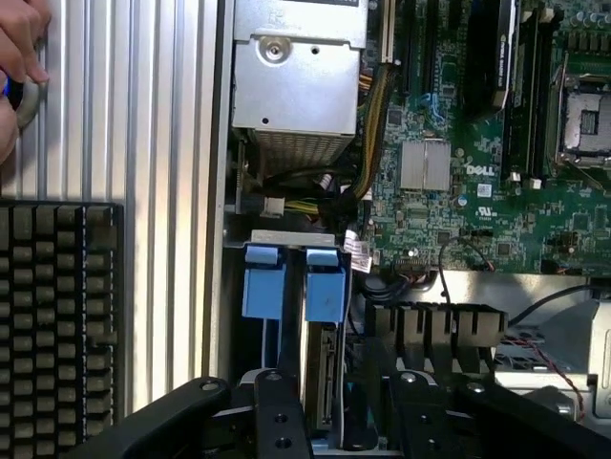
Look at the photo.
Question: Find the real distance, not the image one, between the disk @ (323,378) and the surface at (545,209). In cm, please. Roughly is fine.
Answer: 28cm

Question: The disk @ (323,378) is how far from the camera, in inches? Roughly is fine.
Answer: 8in

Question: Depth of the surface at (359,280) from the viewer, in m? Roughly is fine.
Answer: 0.34m

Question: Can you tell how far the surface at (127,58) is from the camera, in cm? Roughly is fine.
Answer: 35cm

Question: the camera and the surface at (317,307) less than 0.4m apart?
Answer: yep

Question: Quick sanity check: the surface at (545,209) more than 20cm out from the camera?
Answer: yep

